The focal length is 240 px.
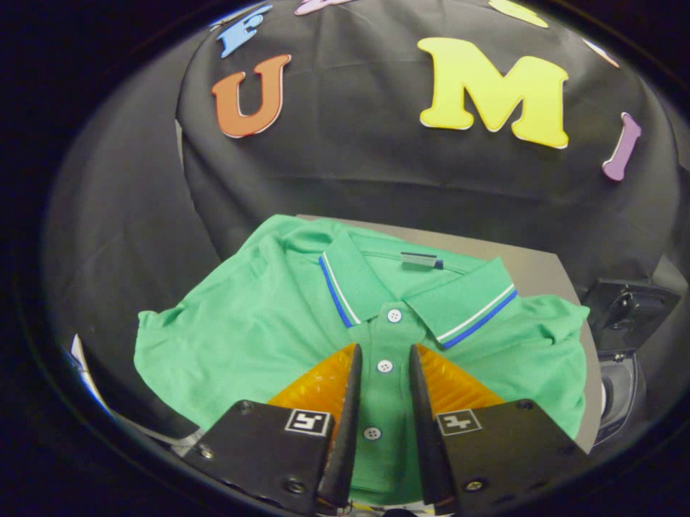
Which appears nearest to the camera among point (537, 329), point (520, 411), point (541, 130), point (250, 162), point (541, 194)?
point (520, 411)

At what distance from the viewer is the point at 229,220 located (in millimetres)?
820

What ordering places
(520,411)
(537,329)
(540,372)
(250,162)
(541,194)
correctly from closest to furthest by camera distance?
1. (520,411)
2. (540,372)
3. (537,329)
4. (541,194)
5. (250,162)

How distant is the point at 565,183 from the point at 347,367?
2.278 feet

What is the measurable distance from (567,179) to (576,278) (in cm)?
49.5

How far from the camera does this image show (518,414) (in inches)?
1.81

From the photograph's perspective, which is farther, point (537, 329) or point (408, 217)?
point (408, 217)

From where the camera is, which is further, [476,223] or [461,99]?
[476,223]

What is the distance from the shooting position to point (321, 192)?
0.65 meters

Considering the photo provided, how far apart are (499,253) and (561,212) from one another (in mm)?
497

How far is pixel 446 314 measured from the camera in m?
0.15

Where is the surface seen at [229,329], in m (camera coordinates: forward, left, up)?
(0.172, 0.099, -0.065)

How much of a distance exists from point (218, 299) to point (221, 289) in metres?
0.02

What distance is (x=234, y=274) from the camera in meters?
0.23

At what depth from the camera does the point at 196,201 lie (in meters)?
0.71

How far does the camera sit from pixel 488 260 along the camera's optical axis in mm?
226

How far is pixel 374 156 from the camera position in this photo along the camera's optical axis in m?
0.53

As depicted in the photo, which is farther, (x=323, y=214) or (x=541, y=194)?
(x=323, y=214)

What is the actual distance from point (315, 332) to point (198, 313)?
0.400 ft

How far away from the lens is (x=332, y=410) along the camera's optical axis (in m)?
0.07

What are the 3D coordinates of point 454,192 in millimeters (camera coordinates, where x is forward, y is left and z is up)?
(531, -271, 197)

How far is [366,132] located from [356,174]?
0.14 m

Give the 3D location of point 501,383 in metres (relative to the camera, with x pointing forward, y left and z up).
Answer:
(0.098, -0.089, -0.086)
